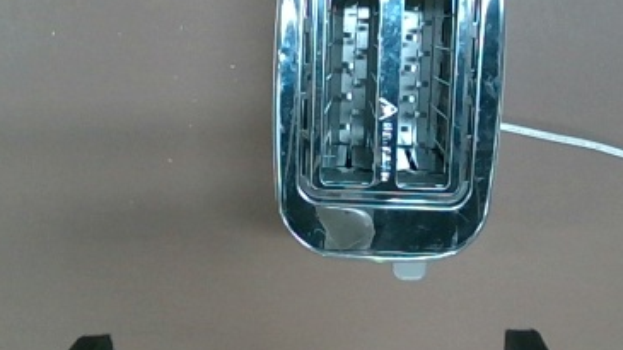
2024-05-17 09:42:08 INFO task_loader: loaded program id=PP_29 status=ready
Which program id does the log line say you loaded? PP_29
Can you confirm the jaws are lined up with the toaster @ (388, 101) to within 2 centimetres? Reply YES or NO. NO
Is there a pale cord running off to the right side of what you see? Yes, a pale cord runs off to the right edge.
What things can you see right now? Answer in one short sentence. I can see a shiny two-slot toaster with a pale cord on a brownish-grey surface, and two dark gripper tips at the bottom edge.
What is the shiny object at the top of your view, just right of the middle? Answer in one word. Toaster
